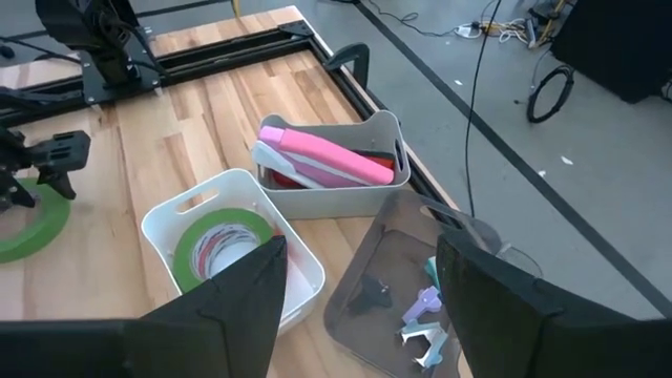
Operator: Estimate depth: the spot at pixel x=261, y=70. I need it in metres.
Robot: 0.675
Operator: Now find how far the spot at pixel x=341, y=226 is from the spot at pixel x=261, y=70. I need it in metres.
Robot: 0.381
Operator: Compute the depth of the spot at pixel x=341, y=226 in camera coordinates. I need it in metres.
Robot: 0.478
